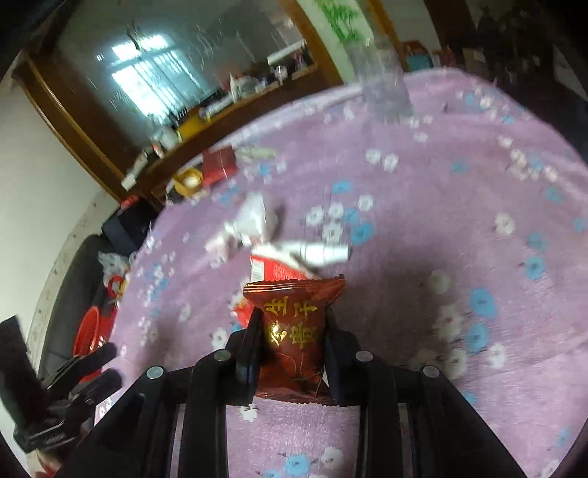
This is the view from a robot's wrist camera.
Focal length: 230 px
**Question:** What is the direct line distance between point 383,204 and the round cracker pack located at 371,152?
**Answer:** not in view

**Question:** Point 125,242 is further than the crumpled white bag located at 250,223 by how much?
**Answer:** 80.9 centimetres

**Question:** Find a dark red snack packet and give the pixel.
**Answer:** 294,331

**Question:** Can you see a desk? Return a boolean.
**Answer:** true

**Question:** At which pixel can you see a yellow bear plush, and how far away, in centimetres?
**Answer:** not found

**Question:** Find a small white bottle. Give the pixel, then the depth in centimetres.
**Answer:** 323,253, 21.0 centimetres

